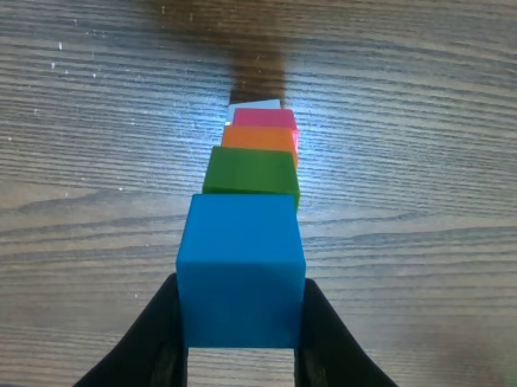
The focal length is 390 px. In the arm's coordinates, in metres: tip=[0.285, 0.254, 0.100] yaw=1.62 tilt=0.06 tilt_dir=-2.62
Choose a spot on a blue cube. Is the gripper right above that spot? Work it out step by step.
Blue cube: pixel (242, 262)
Where the gripper would land: (241, 297)
Gap right in the image ≈ 0.000 m
Gap up in the image ≈ 0.022 m
Image right, in the arm's axes = (cos(yaw), sin(yaw)) = (cos(1.62), sin(1.62)) = (-0.049, 0.999)
Image up, in the arm's axes = (-sin(yaw), cos(yaw)) = (-0.999, -0.049)
Move = gap right · image right + gap up · image up = 0.000 · (-0.049, 0.999) + 0.022 · (-0.999, -0.049) = (-0.022, -0.001) m
Target = tip + move = (0.285, 0.254) + (-0.022, -0.001) = (0.263, 0.253) m
Distance to move = √((-0.022)² + (-0.001)²) = 0.022 m
Lined up (within 0.02 m)? 0.022 ≥ 0.02, so no
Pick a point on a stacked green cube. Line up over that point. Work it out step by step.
Stacked green cube: pixel (251, 173)
Where the gripper would land: (241, 297)
Gap right in the image ≈ 0.001 m
Gap up in the image ≈ 0.024 m
Image right, in the arm's axes = (cos(yaw), sin(yaw)) = (cos(1.62), sin(1.62)) = (-0.049, 0.999)
Image up, in the arm's axes = (-sin(yaw), cos(yaw)) = (-0.999, -0.049)
Move = gap right · image right + gap up · image up = 0.001 · (-0.049, 0.999) + 0.024 · (-0.999, -0.049) = (-0.024, 0.000) m
Target = tip + move = (0.285, 0.254) + (-0.024, 0.000) = (0.261, 0.254) m
Distance to move = √((-0.024)² + 0.000²) = 0.024 m
Lined up to begin with (within 0.02 m)? 0.024 ≥ 0.02, so no
